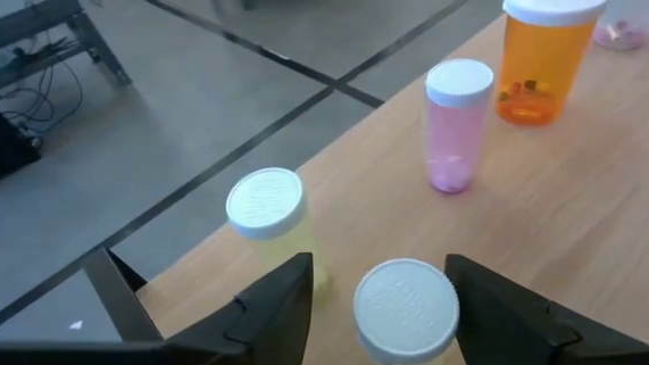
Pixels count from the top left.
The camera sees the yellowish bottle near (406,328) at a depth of 8.0 centimeters.
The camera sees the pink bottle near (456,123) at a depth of 15.7 centimeters.
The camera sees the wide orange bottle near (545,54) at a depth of 18.2 centimeters.
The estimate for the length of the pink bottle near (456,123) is 6.3 centimeters.
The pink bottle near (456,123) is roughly 2.4 centimeters across.
